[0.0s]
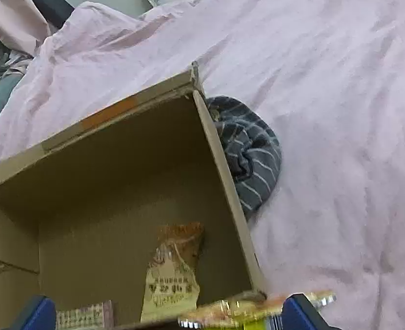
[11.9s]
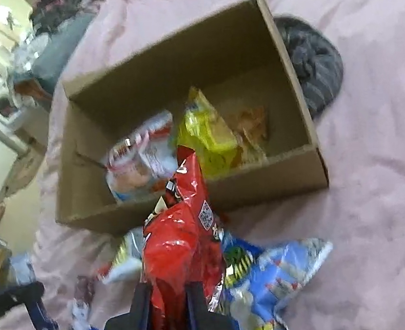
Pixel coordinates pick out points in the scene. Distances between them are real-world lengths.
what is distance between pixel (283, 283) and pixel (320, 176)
10 cm
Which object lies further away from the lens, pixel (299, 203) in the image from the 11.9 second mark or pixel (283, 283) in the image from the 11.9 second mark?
Pixel (299, 203) in the image from the 11.9 second mark
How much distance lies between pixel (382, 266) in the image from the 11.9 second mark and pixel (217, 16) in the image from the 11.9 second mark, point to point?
28 cm
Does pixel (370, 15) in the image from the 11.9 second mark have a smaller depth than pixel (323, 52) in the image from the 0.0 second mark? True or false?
True
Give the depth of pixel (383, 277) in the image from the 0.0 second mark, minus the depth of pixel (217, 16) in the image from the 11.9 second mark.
-8 cm
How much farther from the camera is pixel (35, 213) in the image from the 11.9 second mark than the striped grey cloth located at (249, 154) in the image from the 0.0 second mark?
134 cm
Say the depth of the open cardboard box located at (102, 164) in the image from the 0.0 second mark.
32 cm
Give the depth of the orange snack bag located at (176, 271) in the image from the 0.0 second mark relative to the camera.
26 cm
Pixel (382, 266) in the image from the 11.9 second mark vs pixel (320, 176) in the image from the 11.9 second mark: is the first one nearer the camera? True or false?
True
